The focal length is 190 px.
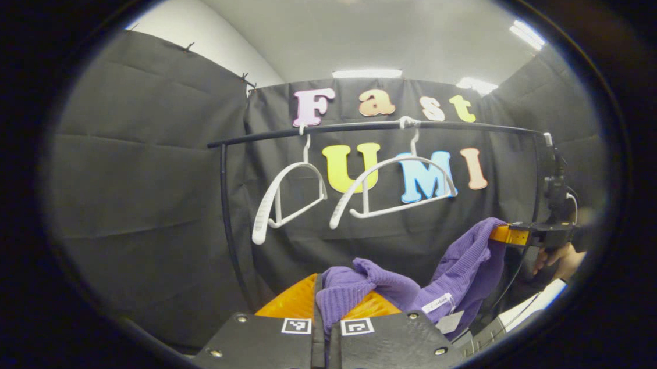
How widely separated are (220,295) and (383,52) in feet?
10.598

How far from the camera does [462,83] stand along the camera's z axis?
6.461 feet

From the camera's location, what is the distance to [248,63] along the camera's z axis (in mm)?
1504

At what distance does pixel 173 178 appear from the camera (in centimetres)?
62.4

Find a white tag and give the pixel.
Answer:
(437, 303)

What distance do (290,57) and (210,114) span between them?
6.398ft

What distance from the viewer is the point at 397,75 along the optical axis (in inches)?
85.23

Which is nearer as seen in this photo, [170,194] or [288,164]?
[170,194]

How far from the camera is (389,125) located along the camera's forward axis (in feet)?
1.154

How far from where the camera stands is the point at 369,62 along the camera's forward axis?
2102 millimetres

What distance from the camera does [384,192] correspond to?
3.086 ft

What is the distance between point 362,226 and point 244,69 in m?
1.990

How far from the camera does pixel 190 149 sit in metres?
0.724

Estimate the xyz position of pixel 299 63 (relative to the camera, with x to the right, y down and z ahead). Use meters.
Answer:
(-0.406, -2.013, 2.162)

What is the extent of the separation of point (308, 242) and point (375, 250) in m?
0.337

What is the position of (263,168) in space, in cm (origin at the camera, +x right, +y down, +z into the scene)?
(-38.9, -11.0, 106.6)

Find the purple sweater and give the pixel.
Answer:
[462, 268]

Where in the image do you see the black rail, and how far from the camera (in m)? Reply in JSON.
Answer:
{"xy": [357, 127], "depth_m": 0.364}

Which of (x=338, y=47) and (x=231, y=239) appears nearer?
(x=231, y=239)

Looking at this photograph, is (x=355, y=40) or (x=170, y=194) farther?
(x=355, y=40)
